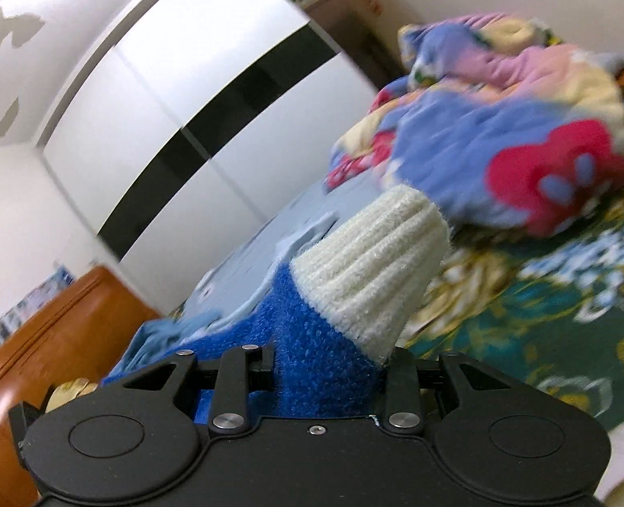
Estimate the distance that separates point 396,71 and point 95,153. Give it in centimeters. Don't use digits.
Three hundred eight centimetres
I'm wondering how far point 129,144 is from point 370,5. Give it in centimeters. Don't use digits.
Two hundred sixty-two centimetres
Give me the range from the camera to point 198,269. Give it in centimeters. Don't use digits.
One hundred ninety-one centimetres
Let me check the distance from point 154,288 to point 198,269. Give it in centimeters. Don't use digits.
Forty-one centimetres
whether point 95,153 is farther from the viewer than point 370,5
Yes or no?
No
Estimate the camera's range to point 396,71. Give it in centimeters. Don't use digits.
Two hundred eighty-six centimetres
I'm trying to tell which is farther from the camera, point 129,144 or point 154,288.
Point 154,288
